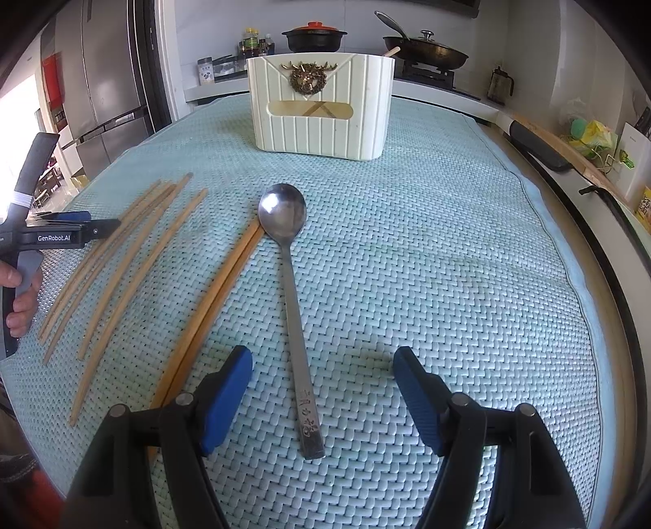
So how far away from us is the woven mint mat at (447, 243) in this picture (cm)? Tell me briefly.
Roughly 17.8 cm from the viewpoint.
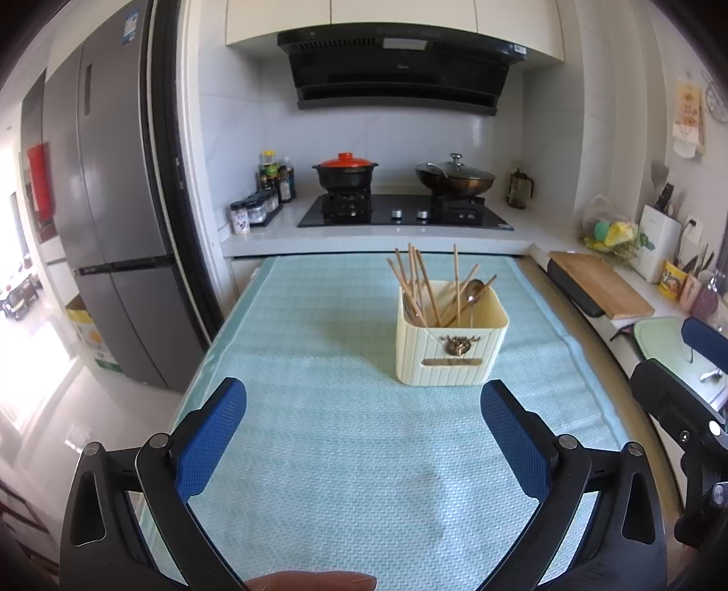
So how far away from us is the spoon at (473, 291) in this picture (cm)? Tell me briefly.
Roughly 45.6 cm from the viewpoint.
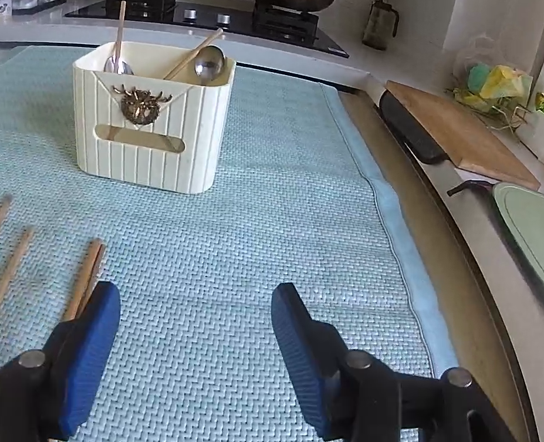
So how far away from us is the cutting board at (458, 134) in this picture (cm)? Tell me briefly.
Roughly 53.9 cm from the viewpoint.
